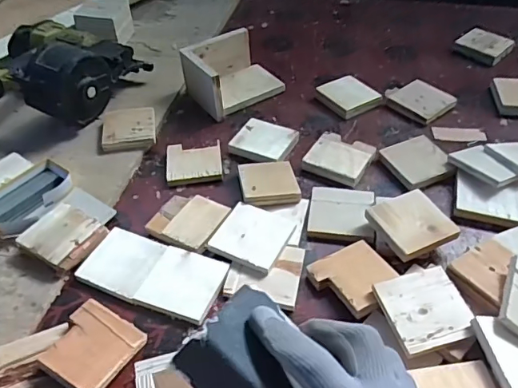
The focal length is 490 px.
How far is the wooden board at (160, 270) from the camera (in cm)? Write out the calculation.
Endpoints: (89, 254), (217, 296)
True size ≈ 17.3 cm
Size in the image = √((217 - 89)² + (296 - 254)²) = 135 px
Distance = focal length × true size / size in the image = 490 × 17.3 / 135 = 62.8 cm
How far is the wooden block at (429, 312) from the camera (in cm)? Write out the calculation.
Endpoints: (409, 273), (443, 348)
True size ≈ 9.3 cm
Size in the image = √((443 - 409)² + (348 - 273)²) = 82 px
Distance = focal length × true size / size in the image = 490 × 9.3 / 82 = 55.6 cm
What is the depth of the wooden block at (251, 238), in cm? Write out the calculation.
Endpoints: (222, 222), (282, 250)
True size ≈ 8.8 cm
Size in the image = √((282 - 222)² + (250 - 222)²) = 66 px
Distance = focal length × true size / size in the image = 490 × 8.8 / 66 = 65.3 cm
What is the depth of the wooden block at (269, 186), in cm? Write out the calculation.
Endpoints: (240, 184), (298, 184)
True size ≈ 8.7 cm
Size in the image = 298 - 240 = 58 px
Distance = focal length × true size / size in the image = 490 × 8.7 / 58 = 73.5 cm
